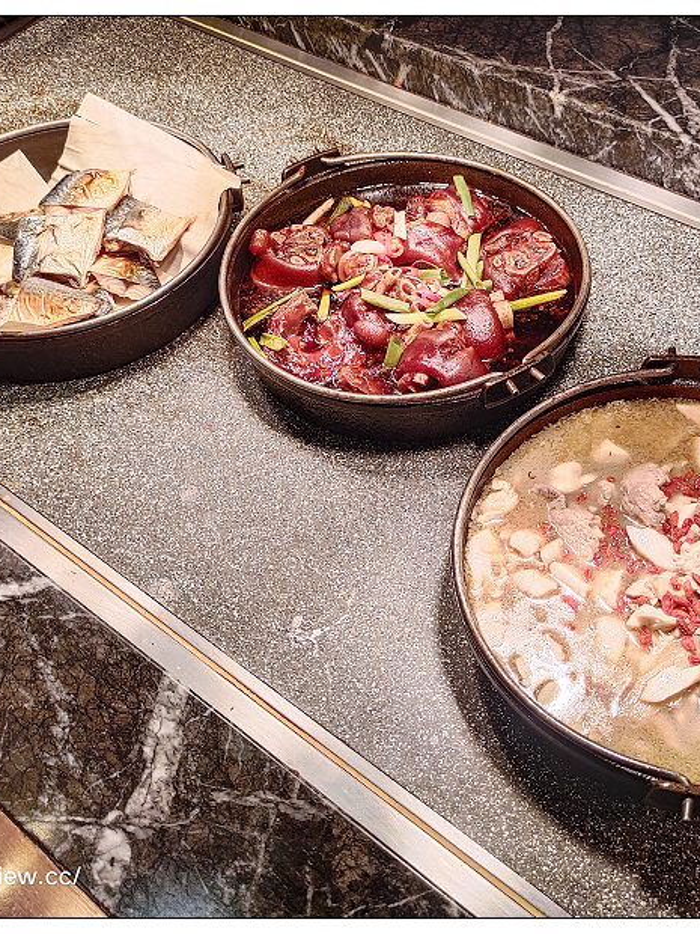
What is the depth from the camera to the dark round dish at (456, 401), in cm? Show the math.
Opposite edges: (219, 290), (591, 290)
Real size parallel to the image plane ≈ 36.7 cm
Size in pixels = 591 − 219 = 372 px
Focal length ≈ 890 px
Distance from the camera = focal length × real size / size in pixels = 890 × 36.7 / 372 = 87.8 cm
